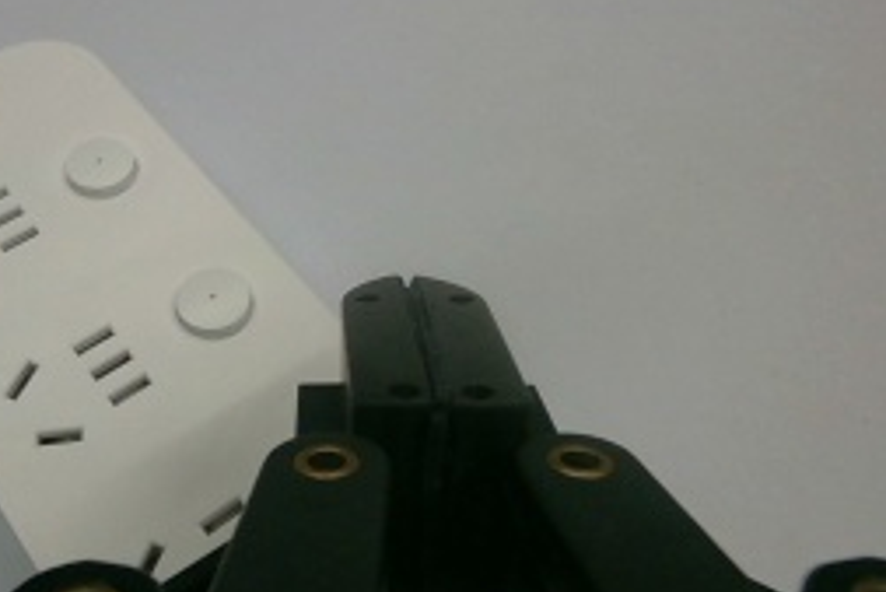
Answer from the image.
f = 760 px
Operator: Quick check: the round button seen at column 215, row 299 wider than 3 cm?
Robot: No.
